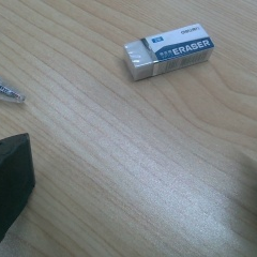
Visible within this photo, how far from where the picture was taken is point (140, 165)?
0.329 ft

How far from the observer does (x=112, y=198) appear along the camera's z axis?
94mm

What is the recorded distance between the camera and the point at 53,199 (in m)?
0.093

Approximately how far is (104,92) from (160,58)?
0.032 meters

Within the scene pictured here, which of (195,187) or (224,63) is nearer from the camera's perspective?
(195,187)

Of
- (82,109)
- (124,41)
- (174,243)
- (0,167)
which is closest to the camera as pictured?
(0,167)

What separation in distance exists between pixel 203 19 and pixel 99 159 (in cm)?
10.6

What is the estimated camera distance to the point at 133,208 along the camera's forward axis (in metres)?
0.092

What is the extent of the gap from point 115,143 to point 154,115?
23mm

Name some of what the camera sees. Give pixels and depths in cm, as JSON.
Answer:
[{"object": "white eraser", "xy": [169, 52], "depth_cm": 11.4}]

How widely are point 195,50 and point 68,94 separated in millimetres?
67

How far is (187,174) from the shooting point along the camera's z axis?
0.323 feet

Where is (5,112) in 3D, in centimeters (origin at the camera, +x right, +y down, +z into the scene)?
(-5.9, -0.8, 11.2)

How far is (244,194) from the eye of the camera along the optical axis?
0.311 ft

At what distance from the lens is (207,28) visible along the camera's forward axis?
0.138 metres

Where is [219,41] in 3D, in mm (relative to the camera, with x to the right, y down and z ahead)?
(52, -50, 133)

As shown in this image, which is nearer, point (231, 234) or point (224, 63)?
point (231, 234)

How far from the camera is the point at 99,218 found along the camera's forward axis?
91 mm
